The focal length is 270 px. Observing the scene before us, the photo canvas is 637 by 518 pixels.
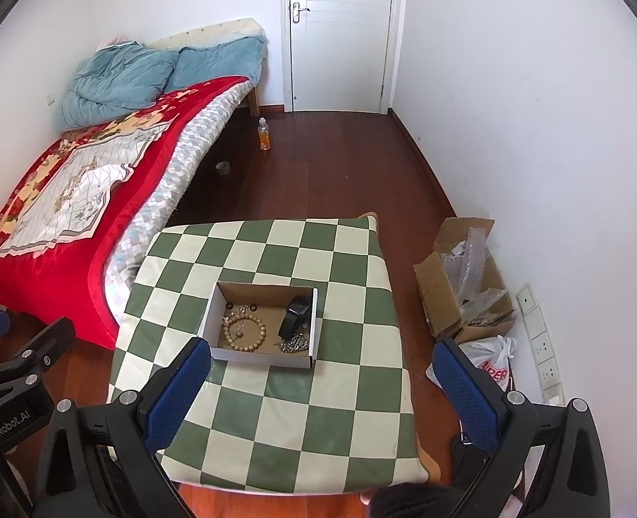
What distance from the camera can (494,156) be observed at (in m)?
0.811

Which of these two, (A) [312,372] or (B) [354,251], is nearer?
(A) [312,372]

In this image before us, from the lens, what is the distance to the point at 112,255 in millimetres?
512

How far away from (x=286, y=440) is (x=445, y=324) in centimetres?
63.0

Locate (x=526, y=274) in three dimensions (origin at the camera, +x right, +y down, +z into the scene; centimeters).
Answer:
(67.9, 4.7, 68.0)

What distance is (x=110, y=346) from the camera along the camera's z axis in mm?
594

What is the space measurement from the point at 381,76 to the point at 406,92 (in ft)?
1.122

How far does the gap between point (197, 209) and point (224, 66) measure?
3.649 feet

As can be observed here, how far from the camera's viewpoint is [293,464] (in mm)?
313

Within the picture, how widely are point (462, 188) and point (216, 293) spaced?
1.153 metres

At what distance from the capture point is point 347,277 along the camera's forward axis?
527 millimetres

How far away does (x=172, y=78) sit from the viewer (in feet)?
4.616

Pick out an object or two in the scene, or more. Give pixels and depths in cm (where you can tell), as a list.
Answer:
- silvery chain [295, 343]
- black watch [296, 314]: 41.8 cm
- open carton [461, 286]: 88.7 cm
- shallow cardboard box [262, 327]: 45.2 cm
- green-and-cream checkered table [280, 424]: 35.4 cm

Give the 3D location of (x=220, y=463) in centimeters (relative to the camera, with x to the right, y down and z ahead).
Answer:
(-15.4, 31.6, 30.4)

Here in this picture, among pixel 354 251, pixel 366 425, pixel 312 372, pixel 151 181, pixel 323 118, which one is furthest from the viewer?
pixel 323 118

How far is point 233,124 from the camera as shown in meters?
1.944

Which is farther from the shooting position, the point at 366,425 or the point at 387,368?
the point at 387,368

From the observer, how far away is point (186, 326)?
1.477 ft
